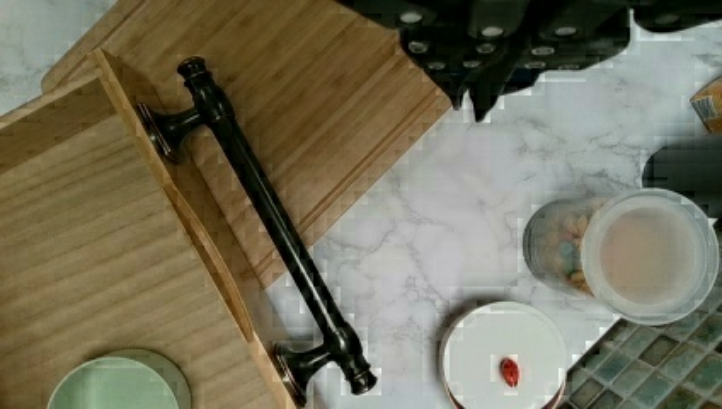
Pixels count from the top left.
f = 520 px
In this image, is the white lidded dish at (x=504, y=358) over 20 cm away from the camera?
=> yes
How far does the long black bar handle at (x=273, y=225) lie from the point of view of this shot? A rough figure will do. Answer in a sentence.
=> It's roughly 44 cm from the lens.
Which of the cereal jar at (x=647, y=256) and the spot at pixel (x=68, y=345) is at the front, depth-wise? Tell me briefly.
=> The cereal jar at (x=647, y=256), it seems.
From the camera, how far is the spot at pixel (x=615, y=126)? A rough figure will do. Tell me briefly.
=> About 54 cm.
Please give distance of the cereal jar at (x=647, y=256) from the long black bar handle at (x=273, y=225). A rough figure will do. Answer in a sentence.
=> The distance is about 30 cm.
